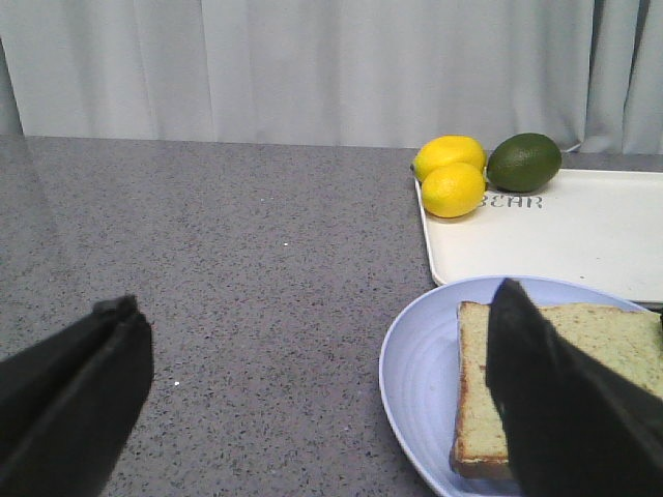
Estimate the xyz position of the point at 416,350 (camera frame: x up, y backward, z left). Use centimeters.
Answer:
(-8.8, -35.9, -6.0)

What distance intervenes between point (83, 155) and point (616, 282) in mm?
660

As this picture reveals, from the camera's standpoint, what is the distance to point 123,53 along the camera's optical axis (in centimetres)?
69.5

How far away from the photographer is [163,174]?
65.2cm

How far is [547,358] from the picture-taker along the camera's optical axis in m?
0.08

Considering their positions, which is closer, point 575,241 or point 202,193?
point 575,241

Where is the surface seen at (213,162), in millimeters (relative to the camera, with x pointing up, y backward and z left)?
(86, -687, 160)

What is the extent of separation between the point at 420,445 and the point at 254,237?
28.2cm

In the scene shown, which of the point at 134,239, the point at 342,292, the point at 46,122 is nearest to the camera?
the point at 342,292

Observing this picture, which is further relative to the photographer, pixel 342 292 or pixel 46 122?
pixel 46 122

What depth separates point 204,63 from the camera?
27.26 inches

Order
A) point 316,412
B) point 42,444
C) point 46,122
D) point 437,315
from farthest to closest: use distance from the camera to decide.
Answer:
point 46,122, point 437,315, point 316,412, point 42,444

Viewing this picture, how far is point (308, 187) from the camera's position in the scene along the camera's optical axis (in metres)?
0.62

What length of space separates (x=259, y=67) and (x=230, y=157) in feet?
0.42

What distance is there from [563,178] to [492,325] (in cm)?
60.3

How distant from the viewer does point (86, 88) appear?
2.376 feet

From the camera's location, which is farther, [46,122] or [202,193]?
[46,122]

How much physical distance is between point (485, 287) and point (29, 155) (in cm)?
62.9

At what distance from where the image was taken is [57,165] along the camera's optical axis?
0.67m

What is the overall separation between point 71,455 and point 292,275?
38.7 cm

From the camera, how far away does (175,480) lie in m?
0.29

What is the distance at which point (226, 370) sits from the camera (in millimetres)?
360

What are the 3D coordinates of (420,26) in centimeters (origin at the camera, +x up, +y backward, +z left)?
(25.8, -66.2, -11.4)
